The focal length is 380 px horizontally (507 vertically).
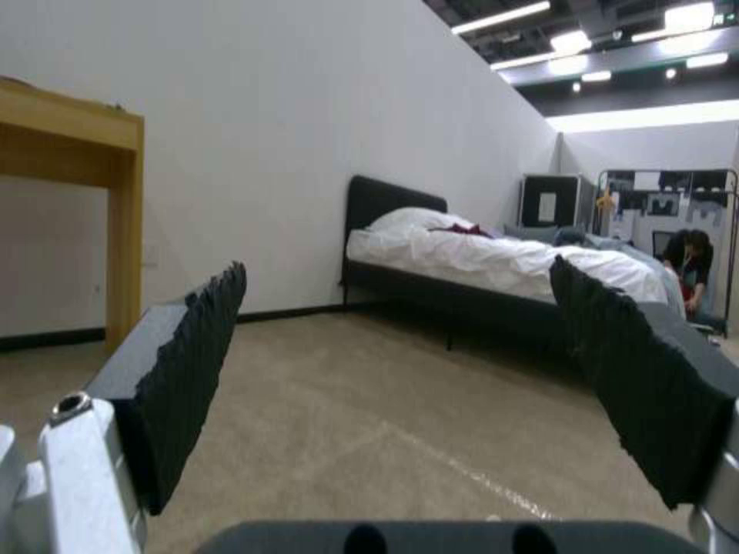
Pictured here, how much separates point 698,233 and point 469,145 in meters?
2.590

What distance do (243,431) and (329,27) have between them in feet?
7.380

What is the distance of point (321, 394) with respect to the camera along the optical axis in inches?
62.20

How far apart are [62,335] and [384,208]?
2253mm

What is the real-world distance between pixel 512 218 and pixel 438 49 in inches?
93.10

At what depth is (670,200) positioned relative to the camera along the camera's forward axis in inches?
174.65

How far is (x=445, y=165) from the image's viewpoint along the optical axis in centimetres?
393.8

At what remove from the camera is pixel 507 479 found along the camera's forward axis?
115.2cm

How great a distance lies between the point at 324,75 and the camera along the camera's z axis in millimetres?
2683

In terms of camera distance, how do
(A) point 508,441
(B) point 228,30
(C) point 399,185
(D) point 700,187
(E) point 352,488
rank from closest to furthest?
(E) point 352,488, (A) point 508,441, (B) point 228,30, (C) point 399,185, (D) point 700,187

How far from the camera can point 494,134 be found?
4.679 meters

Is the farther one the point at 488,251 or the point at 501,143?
the point at 501,143

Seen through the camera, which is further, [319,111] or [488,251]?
[319,111]

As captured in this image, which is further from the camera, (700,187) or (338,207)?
(700,187)

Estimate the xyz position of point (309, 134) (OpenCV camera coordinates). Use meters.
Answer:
(-0.438, -0.755, 2.639)

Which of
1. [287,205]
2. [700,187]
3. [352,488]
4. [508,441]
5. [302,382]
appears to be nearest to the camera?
[352,488]

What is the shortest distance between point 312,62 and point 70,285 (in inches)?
68.74

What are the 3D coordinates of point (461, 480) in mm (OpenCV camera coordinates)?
(270, 461, 1128)

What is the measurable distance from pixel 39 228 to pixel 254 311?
110.9 cm

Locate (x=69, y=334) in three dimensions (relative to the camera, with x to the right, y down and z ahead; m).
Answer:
(-1.415, 0.202, 1.736)

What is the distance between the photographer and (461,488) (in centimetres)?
108.9

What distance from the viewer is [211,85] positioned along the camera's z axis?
2111mm

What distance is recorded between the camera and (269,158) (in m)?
2.429
